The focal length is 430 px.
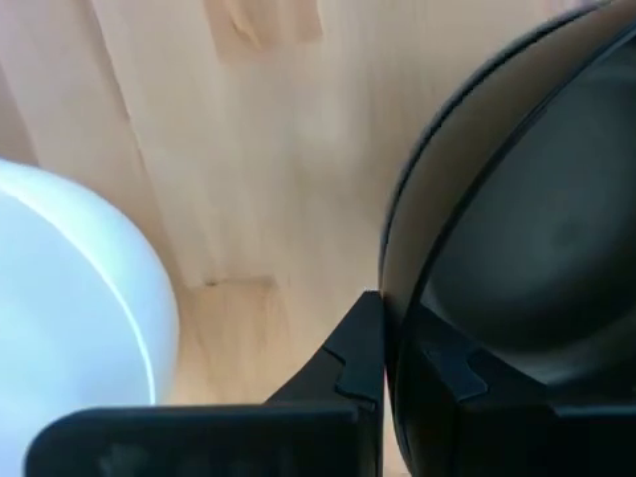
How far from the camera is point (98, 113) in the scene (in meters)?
0.194

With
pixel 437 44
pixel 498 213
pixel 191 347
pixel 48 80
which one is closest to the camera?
pixel 498 213

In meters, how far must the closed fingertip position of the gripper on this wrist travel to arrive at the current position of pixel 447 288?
0.029

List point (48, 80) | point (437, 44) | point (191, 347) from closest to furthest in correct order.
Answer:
point (437, 44)
point (48, 80)
point (191, 347)

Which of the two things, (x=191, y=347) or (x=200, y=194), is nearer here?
(x=200, y=194)

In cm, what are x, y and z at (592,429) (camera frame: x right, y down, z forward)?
(2.3, 1.6, 3.3)

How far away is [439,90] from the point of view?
0.571ft

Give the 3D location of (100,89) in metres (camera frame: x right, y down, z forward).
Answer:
(-0.092, -0.063, 0.191)

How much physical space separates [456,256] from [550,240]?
0.102 ft

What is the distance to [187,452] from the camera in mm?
36

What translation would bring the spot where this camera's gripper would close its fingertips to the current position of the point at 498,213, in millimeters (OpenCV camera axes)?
(33, -25, 15)

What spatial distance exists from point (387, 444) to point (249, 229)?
13.1cm

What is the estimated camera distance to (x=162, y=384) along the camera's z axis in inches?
6.60

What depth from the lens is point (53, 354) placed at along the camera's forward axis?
230mm

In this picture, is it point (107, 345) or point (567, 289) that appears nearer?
point (567, 289)

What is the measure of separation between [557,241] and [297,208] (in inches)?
4.23

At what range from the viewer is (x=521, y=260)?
130mm

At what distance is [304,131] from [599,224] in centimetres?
11.7

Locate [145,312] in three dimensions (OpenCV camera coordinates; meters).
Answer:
(-0.063, 0.027, 0.164)

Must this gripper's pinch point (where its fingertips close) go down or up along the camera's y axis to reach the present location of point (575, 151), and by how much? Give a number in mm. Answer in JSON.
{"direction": "up", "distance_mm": 43}

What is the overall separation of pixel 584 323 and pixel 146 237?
0.605 feet

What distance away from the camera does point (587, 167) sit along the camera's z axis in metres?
0.120

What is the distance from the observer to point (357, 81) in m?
0.177

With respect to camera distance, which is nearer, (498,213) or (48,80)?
(498,213)

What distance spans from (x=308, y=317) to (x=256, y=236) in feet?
0.151

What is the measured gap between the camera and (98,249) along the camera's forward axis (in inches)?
6.01

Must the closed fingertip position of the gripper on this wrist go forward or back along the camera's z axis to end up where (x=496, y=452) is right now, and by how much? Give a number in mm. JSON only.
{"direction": "back", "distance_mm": 59}
